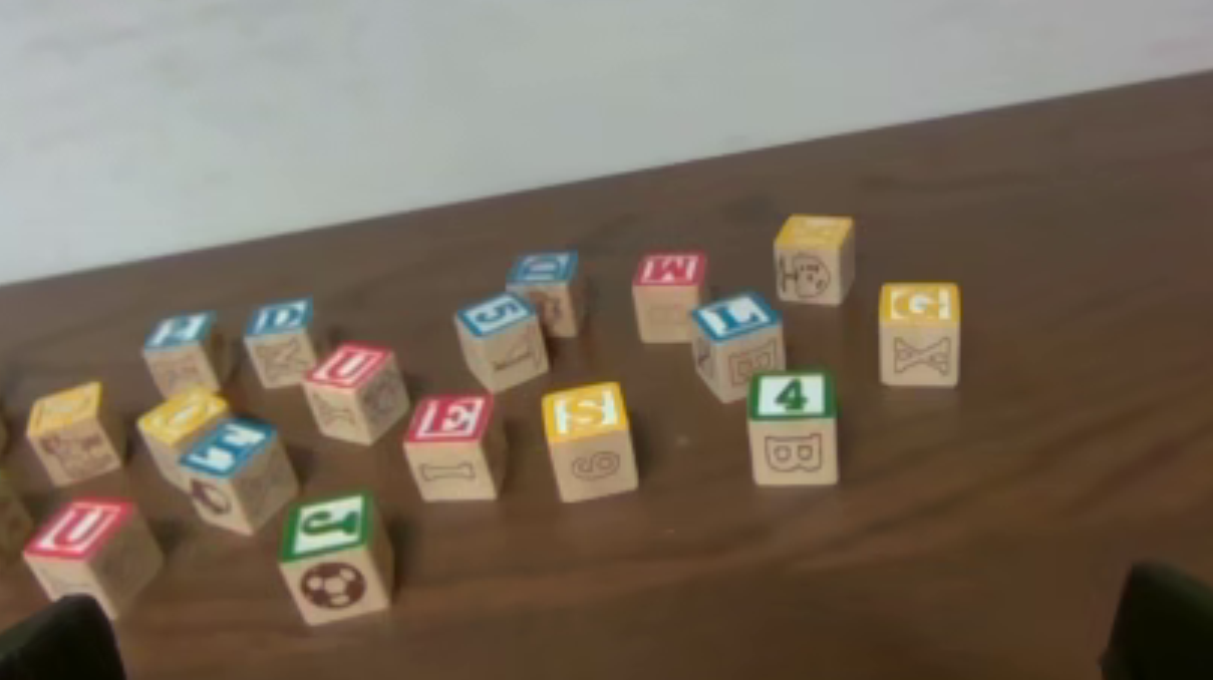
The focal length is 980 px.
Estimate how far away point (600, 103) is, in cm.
59.8
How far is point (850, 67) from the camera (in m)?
0.593
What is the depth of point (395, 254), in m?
0.575
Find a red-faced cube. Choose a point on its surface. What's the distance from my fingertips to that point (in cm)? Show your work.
Where the fingertips would meet: pixel (589, 675), depth ≈ 9.5 cm
Red-faced cube: pixel (91, 549), depth ≈ 34.3 cm
Ahead = object depth − fingertip depth = 34.3 − 9.5 = 24.8 cm
Right of the fingertips ≈ -17.6 cm
Down from the fingertips ≈ 4.7 cm
Total distance = √(ahead² + right² + down²) = √(24.8² + (-17.6)² + 4.7²) = 30.8 cm
